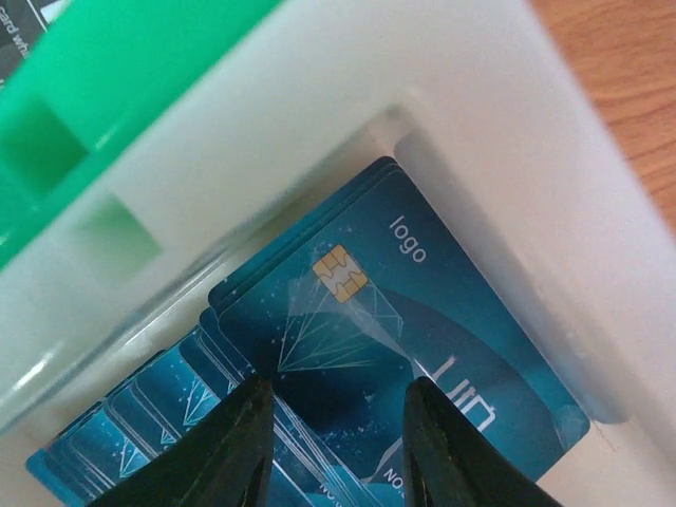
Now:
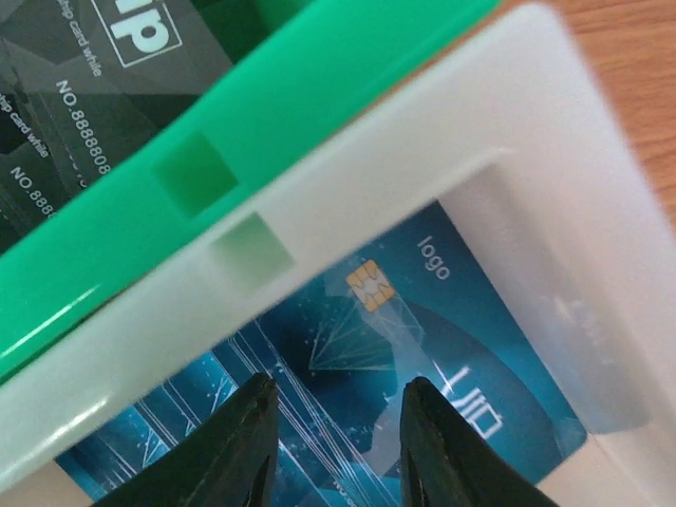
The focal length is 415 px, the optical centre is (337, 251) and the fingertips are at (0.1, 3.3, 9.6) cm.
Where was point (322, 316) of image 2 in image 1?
[289, 311]
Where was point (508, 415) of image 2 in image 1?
[502, 407]
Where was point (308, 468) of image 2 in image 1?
[292, 472]
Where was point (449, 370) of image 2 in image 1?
[433, 361]
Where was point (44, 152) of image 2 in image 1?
out of view
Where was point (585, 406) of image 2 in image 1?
[585, 392]
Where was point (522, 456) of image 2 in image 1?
[521, 450]
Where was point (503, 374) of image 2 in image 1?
[494, 363]
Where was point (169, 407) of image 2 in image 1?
[141, 414]
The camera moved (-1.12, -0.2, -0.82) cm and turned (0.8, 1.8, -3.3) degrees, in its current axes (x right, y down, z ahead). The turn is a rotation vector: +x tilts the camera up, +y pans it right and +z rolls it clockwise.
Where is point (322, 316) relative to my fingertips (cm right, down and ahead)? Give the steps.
In image 1: (289, 311)
Lens distortion: small
Corrected for the turn = (289, 311) rotated by (-0.8, -1.8, 3.3) degrees = (272, 314)
Shift in x = 272 - 322 = -50 px
Pixels from centre = 272 - 337 = -65 px
Depth = (focal length * move right - pixels from centre * move ahead) / shift = (415 * (-1.12) - (-65) * (-0.82)) / (-50) = (-464.8 - 53.3) / (-50) = -518.1 / (-50) = 10.4 cm
Right of the camera = (x - centre x) * depth / focal length = (322 - 337) * 10.4 / 415 = -0.4 cm
Down from the camera = (y - centre y) * depth / focal length = (316 - 251) * 10.4 / 415 = 1.6 cm
Offset = (right, down, depth) - fingertips = (-0.4, 1.6, 10.4) - (0.1, 3.3, 9.6) = (-0.5, -1.7, 0.8) cm
Between the fingers? maybe
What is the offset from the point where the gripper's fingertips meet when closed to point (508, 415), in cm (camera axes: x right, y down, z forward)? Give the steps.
In image 1: (502, 407)
Lens distortion: small
Corrected for the turn = (502, 407) rotated by (-0.8, -1.8, 3.3) degrees = (479, 421)
Shift in x = 479 - 508 = -29 px
Pixels from centre = 479 - 337 = 142 px
Depth = (focal length * move right - pixels from centre * move ahead) / shift = (415 * (-1.12) - 142 * (-0.82)) / (-29) = (-464.8 - (-116.44)) / (-29) = -348.36 / (-29) = 12.0 cm
Right of the camera = (x - centre x) * depth / focal length = (508 - 337) * 12.0 / 415 = 4.9 cm
Down from the camera = (y - centre y) * depth / focal length = (415 - 251) * 12.0 / 415 = 4.7 cm
Offset = (right, down, depth) - fingertips = (4.9, 4.7, 12.0) - (0.1, 3.3, 9.6) = (4.8, 1.4, 2.4) cm
Between the fingers? no
